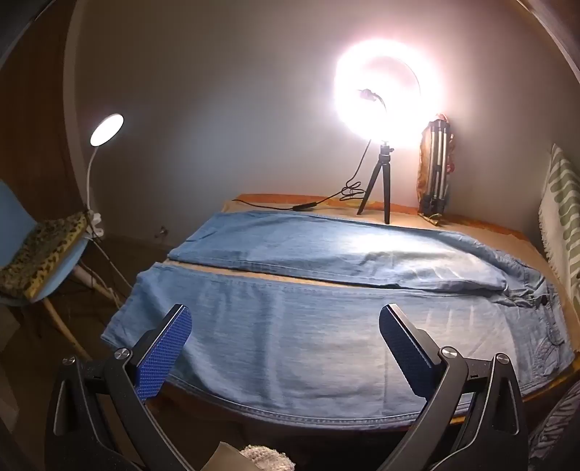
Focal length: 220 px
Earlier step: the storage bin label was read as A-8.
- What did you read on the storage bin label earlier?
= A-8
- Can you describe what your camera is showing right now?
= Your gripper's two fingers are in front of a table spread with blue denim, with a glowing ring light and a folded tripod at the back, and a chair and a smaller lamp to the left.
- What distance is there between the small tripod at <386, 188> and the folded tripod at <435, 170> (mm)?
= 167
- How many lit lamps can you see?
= Two lit lamps.
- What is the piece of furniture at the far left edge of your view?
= It is a blue chair with a patterned cushion on it.
